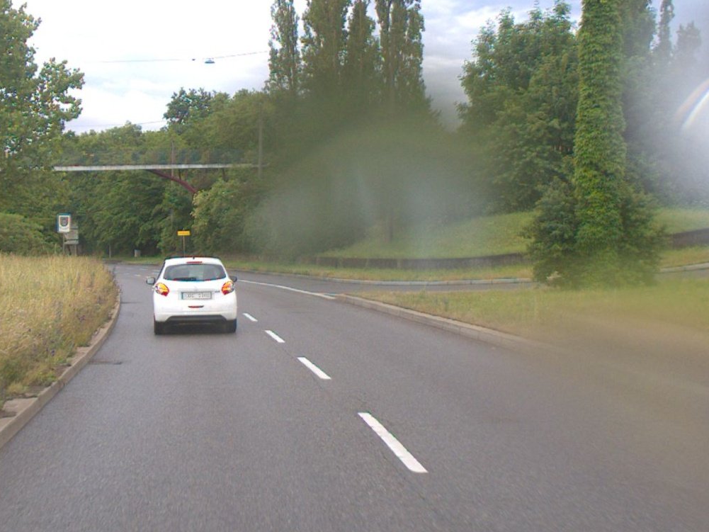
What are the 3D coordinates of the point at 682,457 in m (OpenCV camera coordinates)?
(2.46, 1.37, 8.89)

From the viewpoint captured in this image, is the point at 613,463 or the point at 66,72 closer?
the point at 613,463

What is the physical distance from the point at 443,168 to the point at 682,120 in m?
11.0

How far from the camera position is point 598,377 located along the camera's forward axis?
1409 cm

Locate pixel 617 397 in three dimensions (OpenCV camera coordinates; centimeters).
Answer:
(274, 131, 1232)

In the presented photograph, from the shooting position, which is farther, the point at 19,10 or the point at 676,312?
the point at 19,10

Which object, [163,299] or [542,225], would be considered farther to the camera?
[542,225]

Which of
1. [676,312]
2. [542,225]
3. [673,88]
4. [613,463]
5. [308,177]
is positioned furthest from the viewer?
[308,177]

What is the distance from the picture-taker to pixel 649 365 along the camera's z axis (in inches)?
534

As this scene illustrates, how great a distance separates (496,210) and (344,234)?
48.2 feet

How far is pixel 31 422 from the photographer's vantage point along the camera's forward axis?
1060cm

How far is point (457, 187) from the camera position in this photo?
5435 cm

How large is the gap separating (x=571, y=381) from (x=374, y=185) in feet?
177

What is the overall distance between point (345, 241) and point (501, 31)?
14.5 metres

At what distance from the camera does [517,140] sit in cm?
5195

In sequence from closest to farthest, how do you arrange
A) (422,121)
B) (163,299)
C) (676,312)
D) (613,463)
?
1. (613,463)
2. (676,312)
3. (163,299)
4. (422,121)

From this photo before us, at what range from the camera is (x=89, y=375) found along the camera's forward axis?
14852mm

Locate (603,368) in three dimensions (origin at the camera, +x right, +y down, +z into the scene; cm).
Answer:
(303, 119, 1436)

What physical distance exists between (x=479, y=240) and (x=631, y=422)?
123 feet

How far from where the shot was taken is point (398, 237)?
57976mm

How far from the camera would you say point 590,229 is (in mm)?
29439

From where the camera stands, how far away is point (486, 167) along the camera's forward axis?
52646 mm

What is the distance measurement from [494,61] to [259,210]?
837 inches
